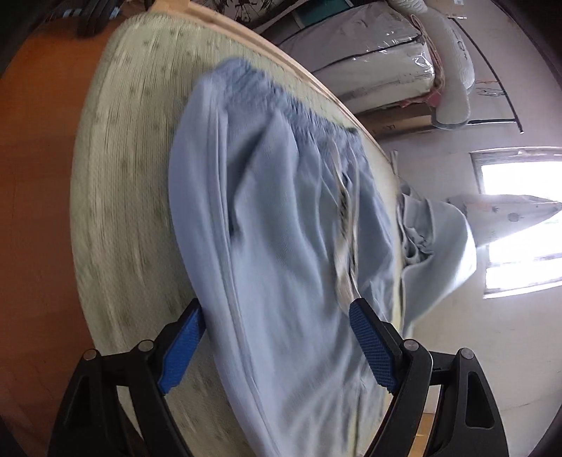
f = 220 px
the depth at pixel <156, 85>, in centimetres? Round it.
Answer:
12 cm.
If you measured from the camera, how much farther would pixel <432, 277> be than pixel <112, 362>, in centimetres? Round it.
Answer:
81 cm.
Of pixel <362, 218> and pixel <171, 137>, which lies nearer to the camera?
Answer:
Pixel <171, 137>.
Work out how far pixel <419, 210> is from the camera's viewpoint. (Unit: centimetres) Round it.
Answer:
88 cm.
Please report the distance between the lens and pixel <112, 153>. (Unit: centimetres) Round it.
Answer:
10 cm.
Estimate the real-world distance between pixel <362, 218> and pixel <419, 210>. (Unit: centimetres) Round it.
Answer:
78 cm.
